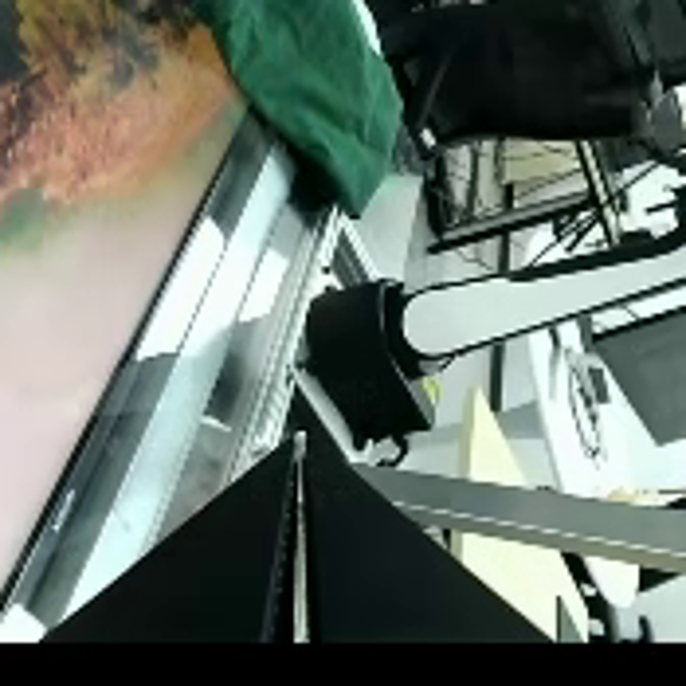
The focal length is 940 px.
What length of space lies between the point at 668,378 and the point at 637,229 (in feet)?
5.131

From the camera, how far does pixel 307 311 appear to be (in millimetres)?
811

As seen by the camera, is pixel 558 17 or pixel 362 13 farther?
pixel 558 17

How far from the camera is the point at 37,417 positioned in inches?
20.98

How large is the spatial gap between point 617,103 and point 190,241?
148.9cm

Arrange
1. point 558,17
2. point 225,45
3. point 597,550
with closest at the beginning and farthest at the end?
point 597,550
point 225,45
point 558,17

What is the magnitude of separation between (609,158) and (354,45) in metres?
2.438

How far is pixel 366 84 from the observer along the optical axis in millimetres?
949

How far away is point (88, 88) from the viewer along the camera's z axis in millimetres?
625

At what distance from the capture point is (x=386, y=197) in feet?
3.685

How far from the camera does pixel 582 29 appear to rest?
72.02 inches

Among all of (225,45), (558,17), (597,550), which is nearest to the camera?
(597,550)

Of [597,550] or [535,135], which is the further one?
[535,135]

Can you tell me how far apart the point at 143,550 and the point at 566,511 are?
9.94 inches

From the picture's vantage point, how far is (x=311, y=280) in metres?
0.844

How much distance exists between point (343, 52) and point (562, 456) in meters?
1.011

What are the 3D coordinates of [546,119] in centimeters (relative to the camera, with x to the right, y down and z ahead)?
(43.8, -48.2, 204.4)

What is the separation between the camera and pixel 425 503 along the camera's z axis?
1.914 ft

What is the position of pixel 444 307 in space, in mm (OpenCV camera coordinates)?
(83, -29, 770)

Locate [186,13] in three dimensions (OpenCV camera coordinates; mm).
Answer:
(-128, -271, 763)

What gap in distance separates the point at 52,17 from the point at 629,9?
4.936ft

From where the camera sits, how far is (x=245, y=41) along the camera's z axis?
0.803 m

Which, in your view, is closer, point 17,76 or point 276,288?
point 17,76
